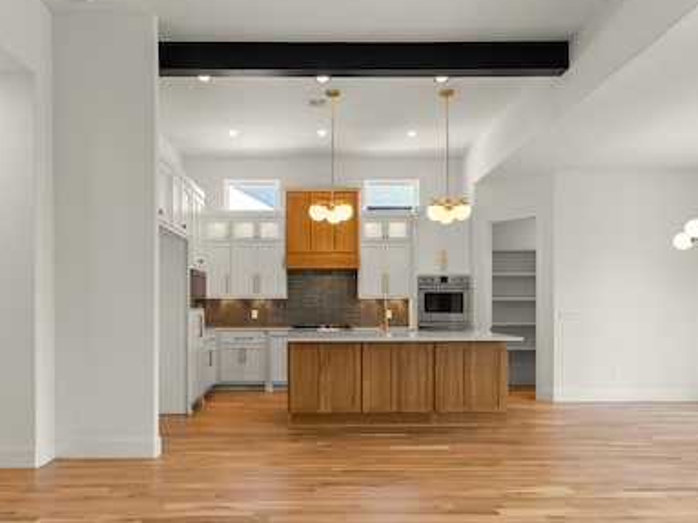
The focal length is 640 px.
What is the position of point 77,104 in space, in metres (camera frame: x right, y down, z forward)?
(-2.02, -1.16, 4.80)

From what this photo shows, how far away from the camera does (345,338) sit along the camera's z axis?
6211mm

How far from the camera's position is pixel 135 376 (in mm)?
4677

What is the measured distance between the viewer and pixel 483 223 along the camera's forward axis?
878 centimetres

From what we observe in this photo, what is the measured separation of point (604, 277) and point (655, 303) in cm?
70

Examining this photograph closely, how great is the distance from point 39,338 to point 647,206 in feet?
22.9

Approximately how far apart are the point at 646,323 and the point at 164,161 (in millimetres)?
5944

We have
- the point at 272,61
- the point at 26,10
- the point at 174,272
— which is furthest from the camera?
the point at 174,272

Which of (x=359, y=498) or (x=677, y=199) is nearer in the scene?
(x=359, y=498)

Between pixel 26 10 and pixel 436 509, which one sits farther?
pixel 26 10

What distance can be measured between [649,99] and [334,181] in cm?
497

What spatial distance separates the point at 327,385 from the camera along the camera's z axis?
609 cm

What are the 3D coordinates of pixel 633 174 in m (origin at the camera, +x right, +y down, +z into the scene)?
(3.48, -1.06, 8.06)

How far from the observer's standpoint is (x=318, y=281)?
953cm

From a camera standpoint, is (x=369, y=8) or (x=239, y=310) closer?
(x=369, y=8)

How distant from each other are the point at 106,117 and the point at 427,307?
5.42 m

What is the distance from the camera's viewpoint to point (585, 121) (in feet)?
19.2

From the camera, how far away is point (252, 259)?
9.16 m

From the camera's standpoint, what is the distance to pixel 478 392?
6130mm

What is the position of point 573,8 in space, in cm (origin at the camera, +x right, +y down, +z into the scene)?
(163, -184, 486)

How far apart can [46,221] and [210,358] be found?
4.04 m

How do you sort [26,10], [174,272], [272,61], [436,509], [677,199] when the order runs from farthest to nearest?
[677,199], [174,272], [272,61], [26,10], [436,509]

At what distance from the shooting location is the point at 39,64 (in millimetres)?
4559
